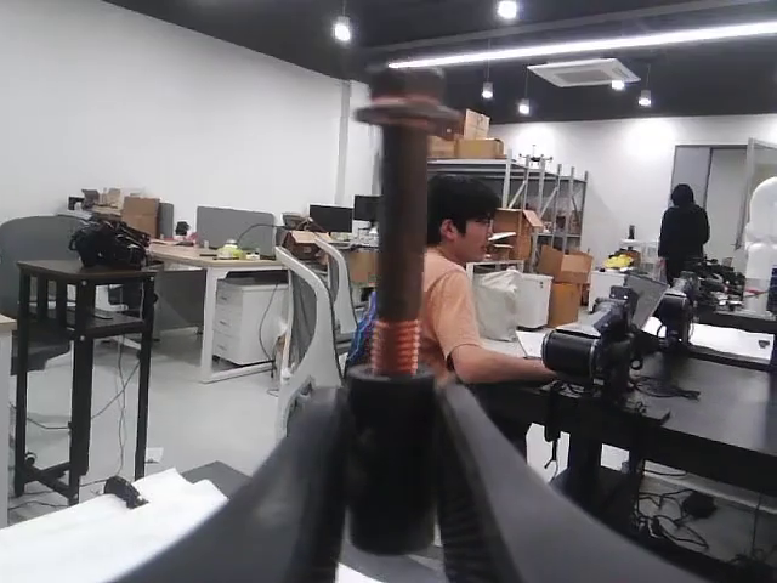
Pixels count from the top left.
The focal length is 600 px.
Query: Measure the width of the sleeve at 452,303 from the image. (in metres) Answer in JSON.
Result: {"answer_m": 0.12}
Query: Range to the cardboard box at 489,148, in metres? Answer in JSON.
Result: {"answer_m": 6.48}
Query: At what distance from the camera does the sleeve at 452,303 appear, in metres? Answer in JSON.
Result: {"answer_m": 1.49}
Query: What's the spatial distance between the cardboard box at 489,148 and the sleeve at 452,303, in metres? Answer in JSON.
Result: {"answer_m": 5.25}
